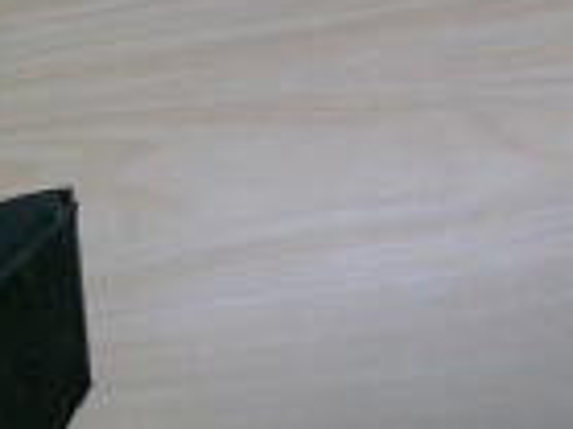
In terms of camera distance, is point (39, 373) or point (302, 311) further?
point (302, 311)

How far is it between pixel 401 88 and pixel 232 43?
5.6 centimetres

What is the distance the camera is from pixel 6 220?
100 mm

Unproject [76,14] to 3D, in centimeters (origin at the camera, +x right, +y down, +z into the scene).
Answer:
(-6.6, -6.3, 29.3)

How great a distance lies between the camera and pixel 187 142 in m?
0.258

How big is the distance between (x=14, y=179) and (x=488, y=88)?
5.52 inches

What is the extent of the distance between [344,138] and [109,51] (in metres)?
0.085

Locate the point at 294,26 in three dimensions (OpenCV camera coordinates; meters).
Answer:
(0.003, -0.055, 0.264)

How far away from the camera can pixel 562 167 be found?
0.717 ft

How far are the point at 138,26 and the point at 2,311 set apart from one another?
20.8 centimetres

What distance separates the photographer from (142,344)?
23.5 centimetres

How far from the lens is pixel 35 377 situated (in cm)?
9.5

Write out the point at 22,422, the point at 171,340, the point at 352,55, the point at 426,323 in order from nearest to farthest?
the point at 22,422, the point at 426,323, the point at 171,340, the point at 352,55

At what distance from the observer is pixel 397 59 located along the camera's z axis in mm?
248

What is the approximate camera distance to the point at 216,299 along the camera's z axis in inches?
9.18

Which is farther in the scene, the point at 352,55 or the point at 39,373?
the point at 352,55

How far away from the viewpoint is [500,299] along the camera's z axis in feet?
0.686

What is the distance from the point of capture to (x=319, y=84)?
9.92 inches

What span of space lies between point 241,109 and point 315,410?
0.296 feet

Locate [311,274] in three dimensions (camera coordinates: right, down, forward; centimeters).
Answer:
(0.7, 1.5, 22.8)

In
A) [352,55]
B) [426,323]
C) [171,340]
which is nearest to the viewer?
[426,323]

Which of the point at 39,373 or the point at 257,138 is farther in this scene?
the point at 257,138

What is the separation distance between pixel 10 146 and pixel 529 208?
0.156 m
